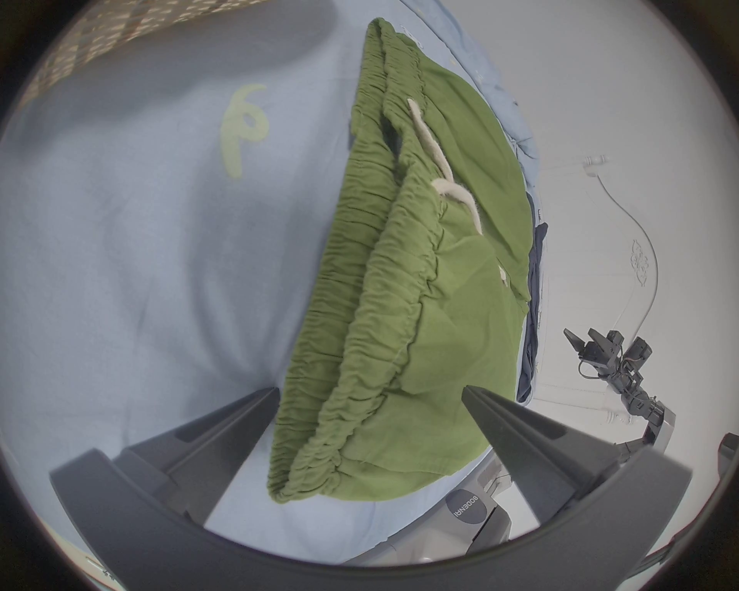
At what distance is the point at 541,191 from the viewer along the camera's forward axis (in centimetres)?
89.8

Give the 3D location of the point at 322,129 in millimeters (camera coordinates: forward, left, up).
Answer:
(83, 25, 86)

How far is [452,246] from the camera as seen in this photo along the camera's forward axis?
0.311ft

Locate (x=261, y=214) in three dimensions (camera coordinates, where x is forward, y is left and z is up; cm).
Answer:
(7.0, 4.3, 3.2)

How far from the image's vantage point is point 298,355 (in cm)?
7.7

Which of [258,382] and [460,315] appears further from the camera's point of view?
[460,315]

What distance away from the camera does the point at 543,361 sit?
714 mm

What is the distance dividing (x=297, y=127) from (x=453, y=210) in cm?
8.9

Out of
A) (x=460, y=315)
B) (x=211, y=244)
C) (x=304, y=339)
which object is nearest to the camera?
(x=211, y=244)

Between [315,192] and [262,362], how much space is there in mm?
78

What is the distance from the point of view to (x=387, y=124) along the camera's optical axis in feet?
0.299

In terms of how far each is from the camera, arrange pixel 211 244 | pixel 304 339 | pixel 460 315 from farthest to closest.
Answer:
pixel 460 315 > pixel 304 339 > pixel 211 244

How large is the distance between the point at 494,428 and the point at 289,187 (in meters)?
0.134

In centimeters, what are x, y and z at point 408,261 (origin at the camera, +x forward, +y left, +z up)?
(7.8, -1.5, 1.3)

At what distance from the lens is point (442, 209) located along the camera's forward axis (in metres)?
0.089

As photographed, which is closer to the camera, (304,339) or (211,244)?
(211,244)

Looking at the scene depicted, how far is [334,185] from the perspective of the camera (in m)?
0.090

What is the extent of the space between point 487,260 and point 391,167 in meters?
0.081

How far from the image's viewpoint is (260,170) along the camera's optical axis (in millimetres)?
67

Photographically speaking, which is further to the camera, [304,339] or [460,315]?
[460,315]

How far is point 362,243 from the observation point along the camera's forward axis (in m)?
0.084

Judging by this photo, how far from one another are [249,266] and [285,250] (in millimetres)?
16

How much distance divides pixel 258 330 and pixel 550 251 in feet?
4.123
